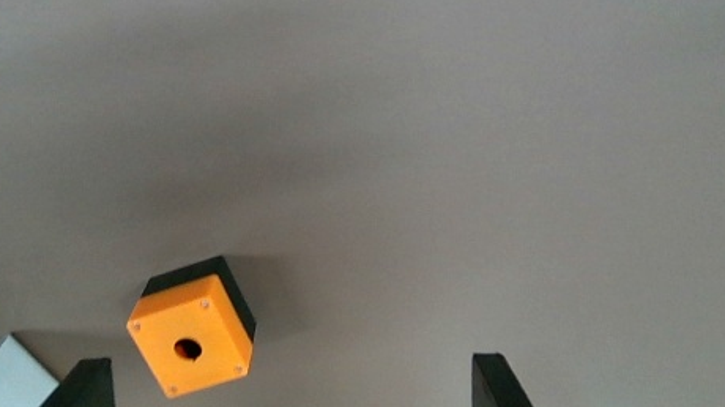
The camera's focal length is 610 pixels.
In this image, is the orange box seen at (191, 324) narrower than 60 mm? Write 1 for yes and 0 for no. 0
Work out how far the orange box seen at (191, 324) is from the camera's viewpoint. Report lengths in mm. Maybe 462 mm.
